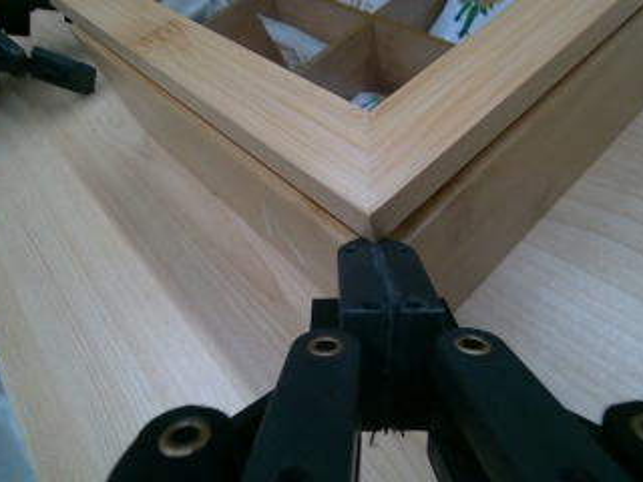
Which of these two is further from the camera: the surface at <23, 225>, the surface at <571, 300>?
The surface at <23, 225>.
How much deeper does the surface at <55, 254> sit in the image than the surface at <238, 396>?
7.2 cm.
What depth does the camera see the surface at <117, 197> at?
26.3 cm.
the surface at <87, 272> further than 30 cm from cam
Nope.
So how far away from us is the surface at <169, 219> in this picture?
24.2 cm.
